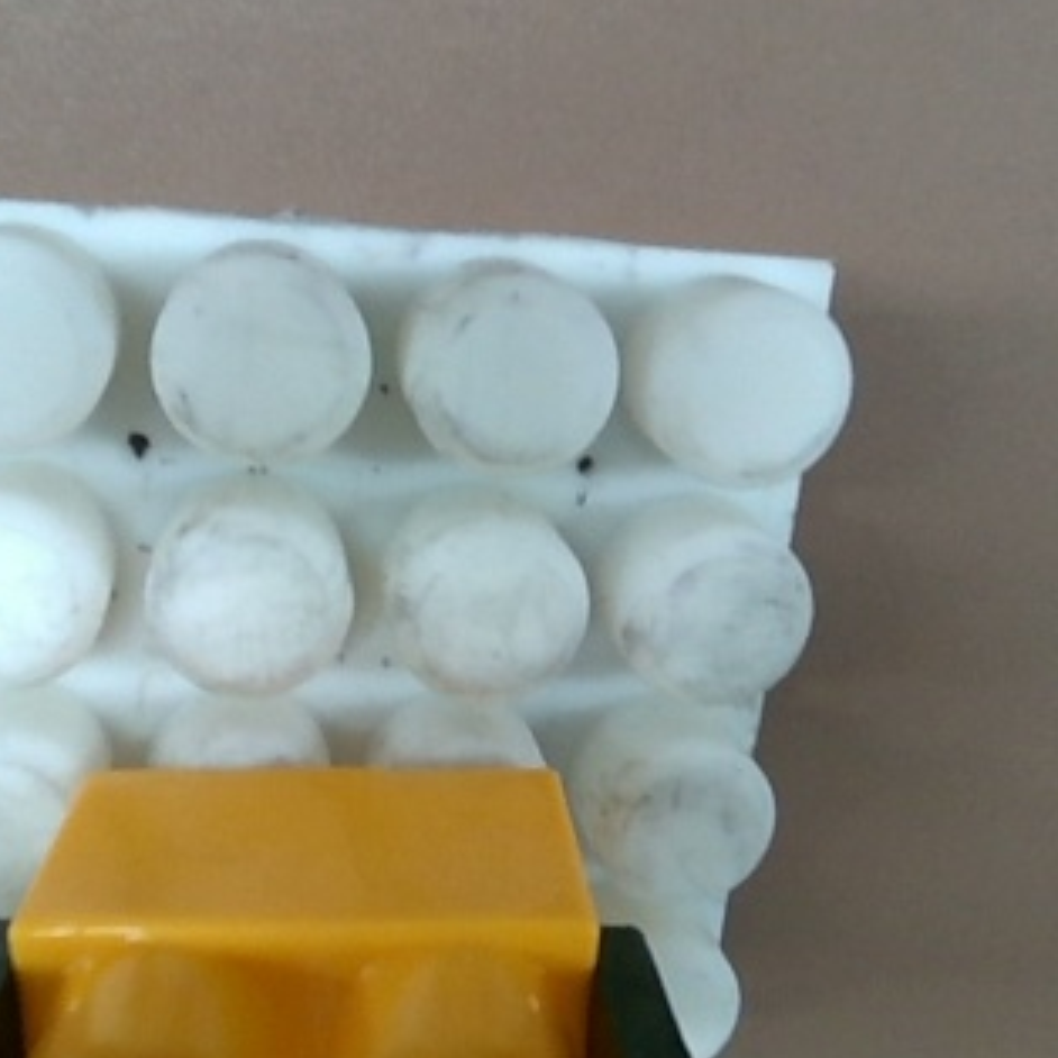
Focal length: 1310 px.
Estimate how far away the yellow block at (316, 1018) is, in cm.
13.7
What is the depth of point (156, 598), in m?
0.171
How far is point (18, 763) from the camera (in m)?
0.174
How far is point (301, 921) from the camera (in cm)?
13.3
